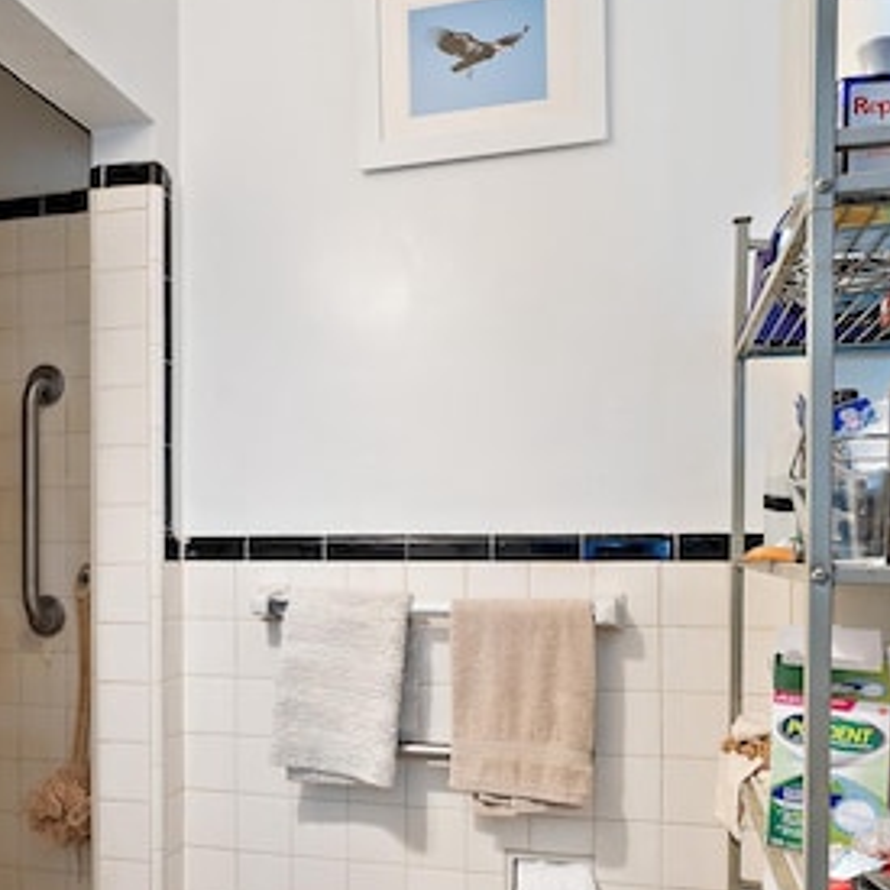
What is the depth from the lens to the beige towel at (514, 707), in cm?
162.3
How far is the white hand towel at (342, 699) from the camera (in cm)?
170.7
